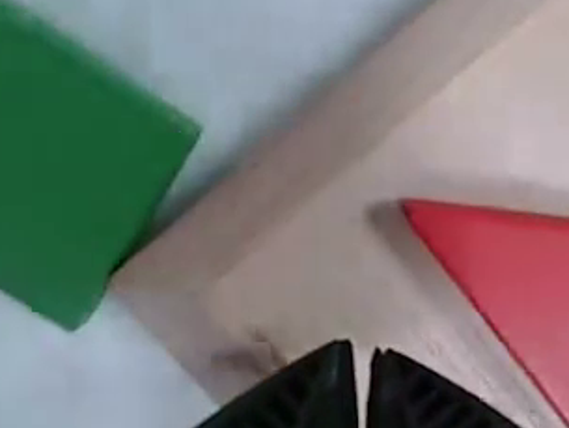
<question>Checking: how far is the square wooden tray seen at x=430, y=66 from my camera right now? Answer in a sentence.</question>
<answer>The square wooden tray seen at x=430, y=66 lies at roughly 12.3 cm from the camera.</answer>
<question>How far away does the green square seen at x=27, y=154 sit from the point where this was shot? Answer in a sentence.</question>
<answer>The green square seen at x=27, y=154 appears at a camera distance of 13.3 cm.</answer>
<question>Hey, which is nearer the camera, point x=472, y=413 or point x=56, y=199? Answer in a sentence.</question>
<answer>The nearer to the camera, of point x=472, y=413 and point x=56, y=199, is point x=472, y=413.</answer>
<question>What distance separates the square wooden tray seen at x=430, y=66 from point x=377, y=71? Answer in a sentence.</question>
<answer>Between the square wooden tray seen at x=430, y=66 and point x=377, y=71, the distance is 0.8 cm.</answer>
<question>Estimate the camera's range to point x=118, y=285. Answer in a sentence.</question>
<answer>Point x=118, y=285 is at a depth of 13.7 cm.</answer>
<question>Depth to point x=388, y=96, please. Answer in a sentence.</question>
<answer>Looking through the camera, point x=388, y=96 is about 12.5 cm away.</answer>
